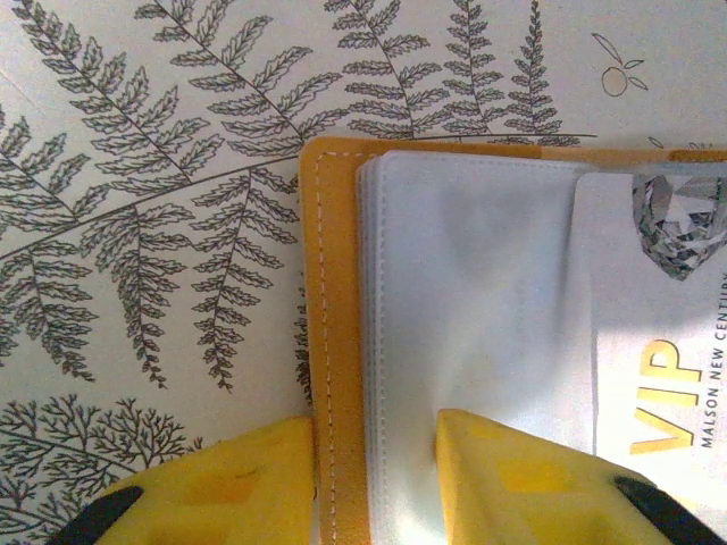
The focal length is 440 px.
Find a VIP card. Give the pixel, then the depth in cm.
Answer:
(659,376), 11.4 cm

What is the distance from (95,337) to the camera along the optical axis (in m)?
0.08

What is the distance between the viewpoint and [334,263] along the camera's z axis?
0.285ft

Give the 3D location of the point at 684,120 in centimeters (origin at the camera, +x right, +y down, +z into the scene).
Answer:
(9.1, -4.4, 12.6)

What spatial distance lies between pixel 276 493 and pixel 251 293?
0.135ft

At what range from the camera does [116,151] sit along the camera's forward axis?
0.08 meters

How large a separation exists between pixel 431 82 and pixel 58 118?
0.08 m

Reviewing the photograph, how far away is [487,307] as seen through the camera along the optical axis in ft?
0.31

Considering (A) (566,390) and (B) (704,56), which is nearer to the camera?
(A) (566,390)

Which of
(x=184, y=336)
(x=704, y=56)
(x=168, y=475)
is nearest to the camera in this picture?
(x=168, y=475)

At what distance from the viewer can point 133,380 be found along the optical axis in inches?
3.37

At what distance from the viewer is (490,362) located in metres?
0.10

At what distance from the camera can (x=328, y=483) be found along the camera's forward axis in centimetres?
9.0

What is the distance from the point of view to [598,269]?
10.5 centimetres

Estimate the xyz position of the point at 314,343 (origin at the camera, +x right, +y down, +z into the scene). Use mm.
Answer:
(-10, 14, 87)

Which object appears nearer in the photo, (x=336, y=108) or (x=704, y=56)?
(x=336, y=108)

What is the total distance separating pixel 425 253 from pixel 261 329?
3.7 centimetres

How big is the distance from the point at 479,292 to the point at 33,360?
0.287 feet
